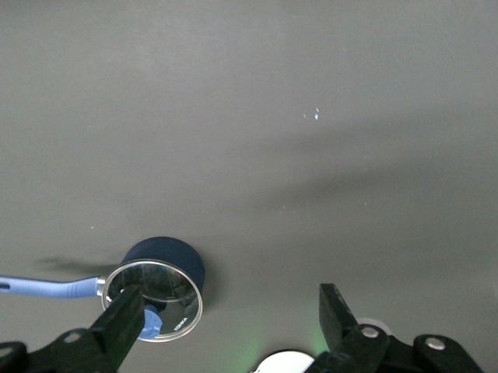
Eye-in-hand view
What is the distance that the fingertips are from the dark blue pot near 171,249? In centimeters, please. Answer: 39.8 cm
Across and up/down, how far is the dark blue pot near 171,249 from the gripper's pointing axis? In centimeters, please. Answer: 13.3 cm left and 7.6 cm down
